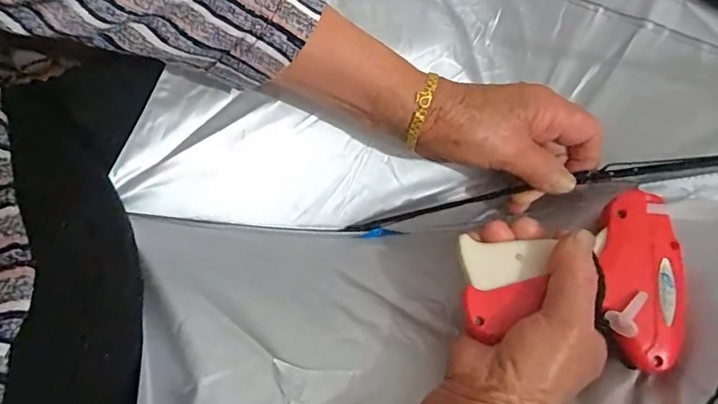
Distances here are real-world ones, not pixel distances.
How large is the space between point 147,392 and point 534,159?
0.27m

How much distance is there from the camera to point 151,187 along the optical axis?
360 millimetres

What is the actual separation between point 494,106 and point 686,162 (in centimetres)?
12.7

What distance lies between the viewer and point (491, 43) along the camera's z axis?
40.7 cm

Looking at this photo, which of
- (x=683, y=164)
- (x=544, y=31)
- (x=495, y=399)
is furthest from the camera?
(x=544, y=31)

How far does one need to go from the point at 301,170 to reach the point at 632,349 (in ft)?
0.81

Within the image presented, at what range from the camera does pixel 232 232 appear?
14.62 inches

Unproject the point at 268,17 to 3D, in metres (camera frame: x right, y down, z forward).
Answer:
(-0.049, -0.100, 0.275)

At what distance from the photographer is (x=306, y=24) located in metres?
0.28

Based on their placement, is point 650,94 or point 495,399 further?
point 650,94

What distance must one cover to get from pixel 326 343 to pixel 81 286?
0.15m

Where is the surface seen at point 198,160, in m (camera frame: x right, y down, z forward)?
(-0.117, -0.030, 0.369)

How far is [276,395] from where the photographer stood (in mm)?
296

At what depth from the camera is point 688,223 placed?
304 mm

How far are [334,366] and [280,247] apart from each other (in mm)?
100

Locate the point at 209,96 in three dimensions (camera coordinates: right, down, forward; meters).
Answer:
(-0.109, -0.077, 0.372)

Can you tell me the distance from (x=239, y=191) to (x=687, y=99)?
31.3 cm

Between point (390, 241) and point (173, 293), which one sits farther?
point (390, 241)

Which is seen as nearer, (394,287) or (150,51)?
(150,51)

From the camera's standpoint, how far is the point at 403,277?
0.36m

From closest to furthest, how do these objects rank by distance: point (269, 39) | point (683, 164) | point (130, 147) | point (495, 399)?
point (495, 399)
point (269, 39)
point (683, 164)
point (130, 147)

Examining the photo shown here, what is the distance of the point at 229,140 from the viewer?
1.227 feet

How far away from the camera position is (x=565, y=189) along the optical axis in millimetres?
325
